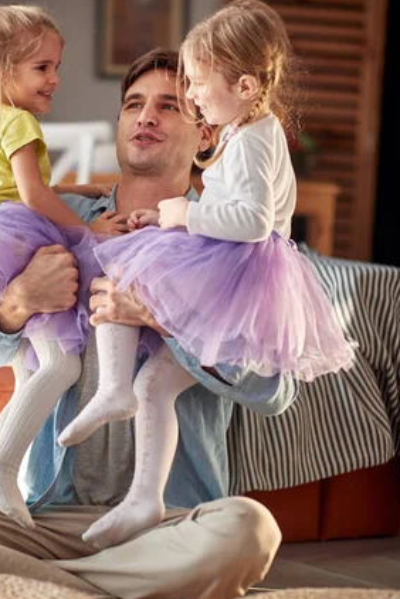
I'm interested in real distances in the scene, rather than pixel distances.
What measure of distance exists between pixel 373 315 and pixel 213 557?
47.0 inches

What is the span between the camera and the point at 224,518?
2.13 meters

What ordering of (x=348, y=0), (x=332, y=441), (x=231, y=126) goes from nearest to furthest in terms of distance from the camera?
(x=231, y=126)
(x=332, y=441)
(x=348, y=0)

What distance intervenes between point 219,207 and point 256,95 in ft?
0.63

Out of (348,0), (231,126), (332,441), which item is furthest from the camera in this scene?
(348,0)

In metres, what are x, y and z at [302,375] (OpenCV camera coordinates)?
(0.16, 0.12, 2.21)

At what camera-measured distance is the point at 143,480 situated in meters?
2.15

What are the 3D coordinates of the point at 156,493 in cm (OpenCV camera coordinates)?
(-7, 30, 216)

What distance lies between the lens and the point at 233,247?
6.85 feet

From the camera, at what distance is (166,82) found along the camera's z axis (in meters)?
2.45

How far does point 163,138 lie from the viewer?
7.96ft

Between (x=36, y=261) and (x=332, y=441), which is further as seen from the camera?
(x=332, y=441)

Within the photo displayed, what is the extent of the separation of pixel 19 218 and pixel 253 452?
91 centimetres

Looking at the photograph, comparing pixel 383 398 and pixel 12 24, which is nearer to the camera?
pixel 12 24

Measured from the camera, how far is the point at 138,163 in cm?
243

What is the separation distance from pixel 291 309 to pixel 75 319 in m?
0.38

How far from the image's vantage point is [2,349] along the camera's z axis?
2363 mm

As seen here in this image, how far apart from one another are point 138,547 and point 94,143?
282cm

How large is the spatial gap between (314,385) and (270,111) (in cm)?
107

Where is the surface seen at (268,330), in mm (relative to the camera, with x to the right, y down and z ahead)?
(103, 47, 2082)

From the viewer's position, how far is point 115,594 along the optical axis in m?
2.23

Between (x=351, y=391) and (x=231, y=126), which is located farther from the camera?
(x=351, y=391)

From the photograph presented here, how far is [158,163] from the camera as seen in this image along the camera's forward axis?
2.43 meters
